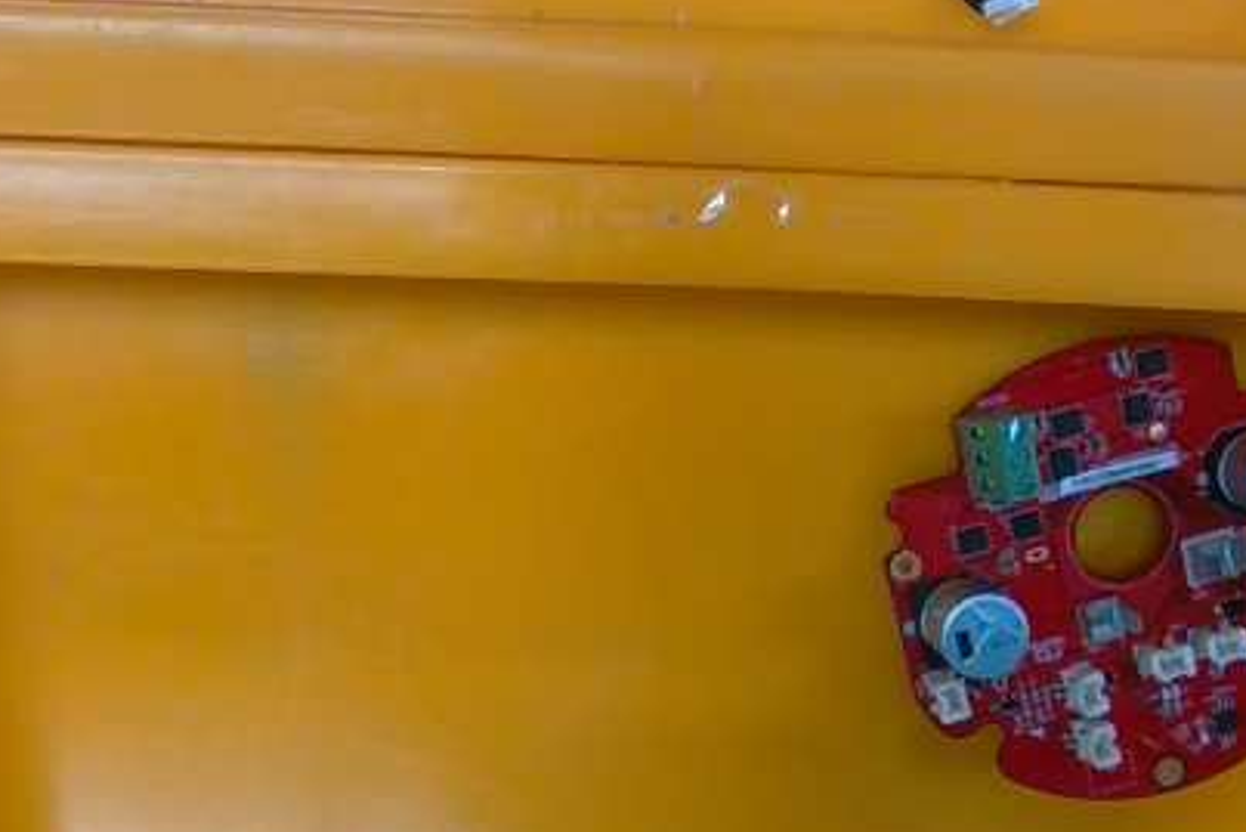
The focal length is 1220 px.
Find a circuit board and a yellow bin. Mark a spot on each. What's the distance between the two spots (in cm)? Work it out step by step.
Circuit board: pixel (994, 592), depth ≈ 22.2 cm
Yellow bin: pixel (425, 332), depth ≈ 22.4 cm
Difference across the image ≈ 11.5 cm
Depth difference = 22.4 - 22.2 = 0.2 cm
Distance = sqrt(difference across the image^2 + depth difference^2) = sqrt(11.5^2 + 0.2^2) = 11.5 cm
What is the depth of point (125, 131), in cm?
15.2
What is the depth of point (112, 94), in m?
0.151
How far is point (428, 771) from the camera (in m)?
0.254
